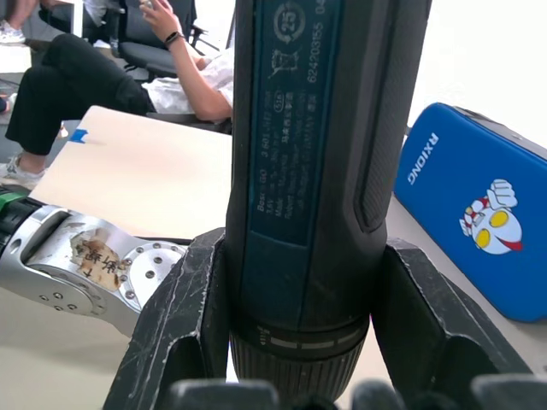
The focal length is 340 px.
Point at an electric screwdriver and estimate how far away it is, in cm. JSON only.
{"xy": [321, 108], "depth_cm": 5.7}
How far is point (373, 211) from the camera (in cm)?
6.6
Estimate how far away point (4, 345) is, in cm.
23.7
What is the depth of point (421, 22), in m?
0.06
